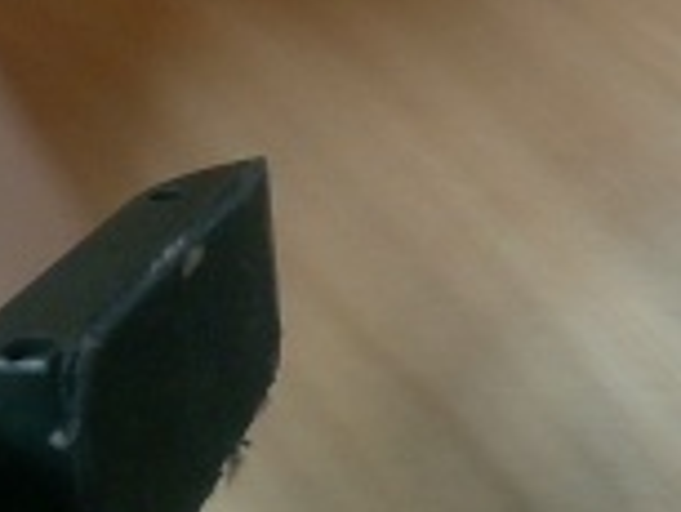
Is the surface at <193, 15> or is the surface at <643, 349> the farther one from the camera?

the surface at <193, 15>

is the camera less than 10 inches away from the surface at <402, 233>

yes

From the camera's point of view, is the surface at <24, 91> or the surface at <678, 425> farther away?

the surface at <24, 91>

